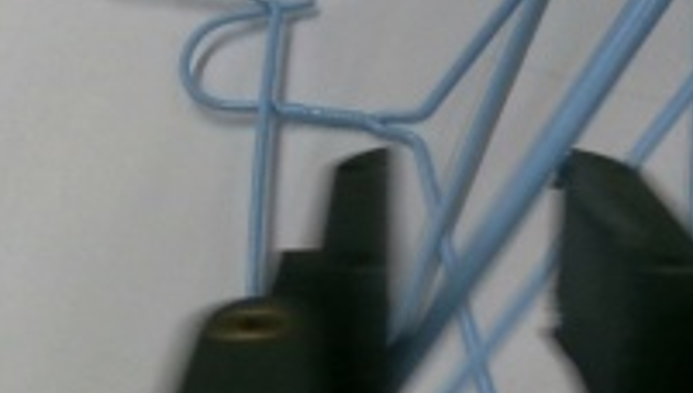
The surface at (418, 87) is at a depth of 11.5 in.
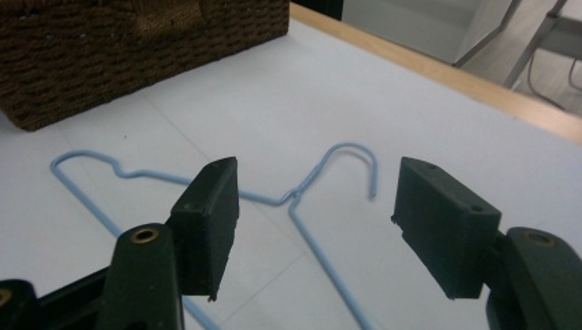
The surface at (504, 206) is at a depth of 10.0 in.
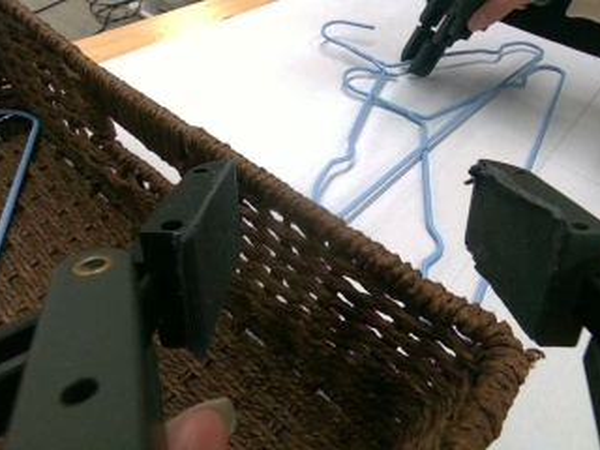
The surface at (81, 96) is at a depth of 9.2 in.
